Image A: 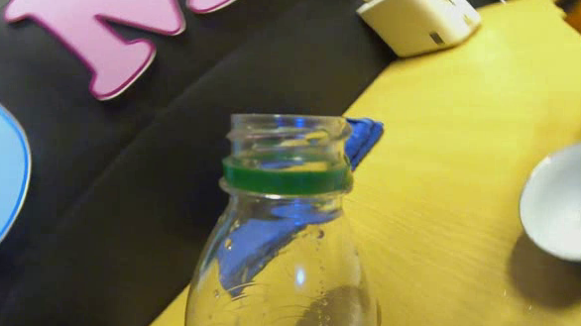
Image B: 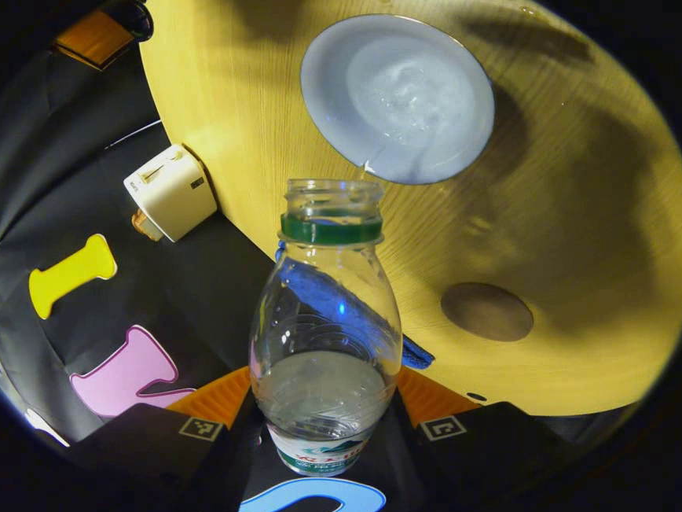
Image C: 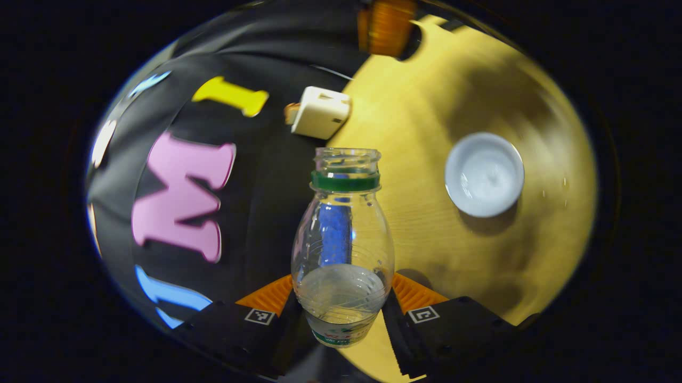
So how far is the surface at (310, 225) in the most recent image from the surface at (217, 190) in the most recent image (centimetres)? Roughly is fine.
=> 41 cm
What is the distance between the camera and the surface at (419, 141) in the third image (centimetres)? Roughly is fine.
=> 25 cm
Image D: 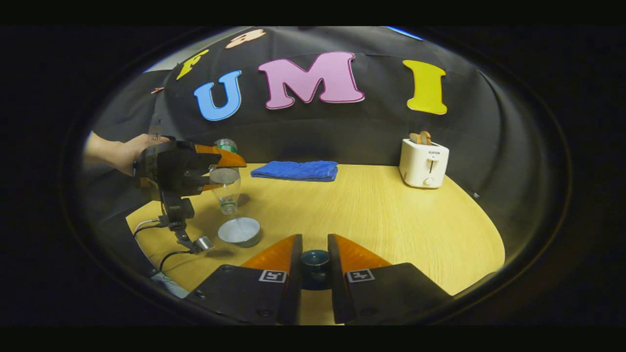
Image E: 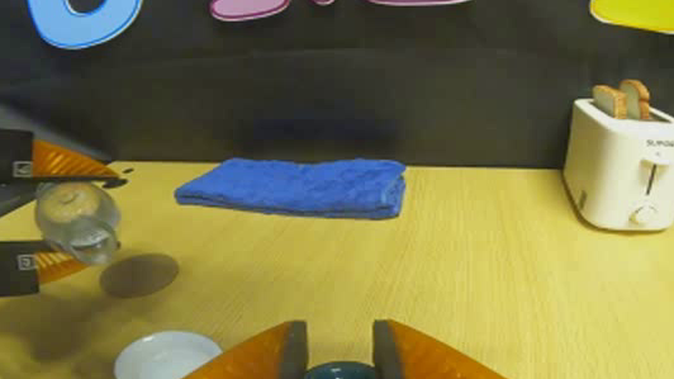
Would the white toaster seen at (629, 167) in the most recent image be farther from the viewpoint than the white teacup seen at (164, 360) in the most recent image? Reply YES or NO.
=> YES
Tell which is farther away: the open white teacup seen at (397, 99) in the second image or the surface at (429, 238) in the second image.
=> The surface at (429, 238) in the second image
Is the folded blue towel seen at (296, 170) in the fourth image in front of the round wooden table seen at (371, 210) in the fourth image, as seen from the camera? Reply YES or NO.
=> NO
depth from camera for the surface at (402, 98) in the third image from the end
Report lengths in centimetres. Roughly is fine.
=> 29 cm
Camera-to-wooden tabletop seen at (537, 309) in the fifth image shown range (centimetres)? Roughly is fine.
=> 30 cm
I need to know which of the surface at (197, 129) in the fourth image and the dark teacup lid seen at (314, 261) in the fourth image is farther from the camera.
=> The surface at (197, 129) in the fourth image
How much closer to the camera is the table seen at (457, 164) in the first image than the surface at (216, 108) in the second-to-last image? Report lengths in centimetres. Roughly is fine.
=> 20 cm
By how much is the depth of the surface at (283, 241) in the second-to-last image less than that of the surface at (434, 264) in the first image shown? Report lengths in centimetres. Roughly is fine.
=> 8 cm
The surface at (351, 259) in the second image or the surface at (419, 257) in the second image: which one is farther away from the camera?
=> The surface at (419, 257) in the second image
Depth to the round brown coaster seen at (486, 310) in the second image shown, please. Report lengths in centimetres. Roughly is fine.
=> 23 cm
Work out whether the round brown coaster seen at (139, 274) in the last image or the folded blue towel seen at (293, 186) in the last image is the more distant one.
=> The folded blue towel
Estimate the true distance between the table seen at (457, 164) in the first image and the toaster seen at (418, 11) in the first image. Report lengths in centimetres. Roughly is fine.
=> 36 cm
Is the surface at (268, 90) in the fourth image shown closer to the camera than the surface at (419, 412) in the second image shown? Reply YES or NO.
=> NO
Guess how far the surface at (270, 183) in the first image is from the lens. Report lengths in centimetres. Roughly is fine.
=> 7 cm
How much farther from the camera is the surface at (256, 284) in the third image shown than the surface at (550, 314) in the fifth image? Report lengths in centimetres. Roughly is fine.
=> 5 cm
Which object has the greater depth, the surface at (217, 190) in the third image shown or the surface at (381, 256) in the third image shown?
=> The surface at (217, 190) in the third image shown
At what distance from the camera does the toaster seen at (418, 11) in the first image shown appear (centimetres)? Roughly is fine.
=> 46 cm
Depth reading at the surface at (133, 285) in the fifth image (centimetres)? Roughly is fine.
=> 39 cm
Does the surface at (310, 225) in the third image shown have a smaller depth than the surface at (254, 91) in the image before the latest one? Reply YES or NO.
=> YES
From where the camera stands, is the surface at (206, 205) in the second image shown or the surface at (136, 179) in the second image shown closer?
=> The surface at (136, 179) in the second image shown
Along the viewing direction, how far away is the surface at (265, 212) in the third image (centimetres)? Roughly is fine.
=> 43 cm
